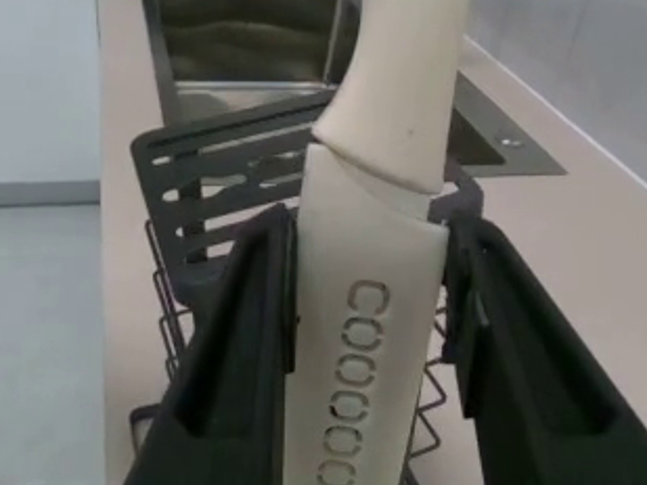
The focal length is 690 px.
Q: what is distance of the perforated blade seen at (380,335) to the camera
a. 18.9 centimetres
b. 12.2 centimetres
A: b. 12.2 centimetres
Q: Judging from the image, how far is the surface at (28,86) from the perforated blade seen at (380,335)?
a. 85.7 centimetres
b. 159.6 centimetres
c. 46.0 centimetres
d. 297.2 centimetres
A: b. 159.6 centimetres
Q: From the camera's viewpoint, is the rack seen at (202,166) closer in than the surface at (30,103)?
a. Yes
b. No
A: a. Yes
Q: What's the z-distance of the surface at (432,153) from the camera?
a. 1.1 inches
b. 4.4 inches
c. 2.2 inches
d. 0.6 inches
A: b. 4.4 inches
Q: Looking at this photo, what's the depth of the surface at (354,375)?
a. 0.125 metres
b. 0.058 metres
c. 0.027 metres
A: a. 0.125 metres
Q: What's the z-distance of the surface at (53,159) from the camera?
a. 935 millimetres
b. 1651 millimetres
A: b. 1651 millimetres
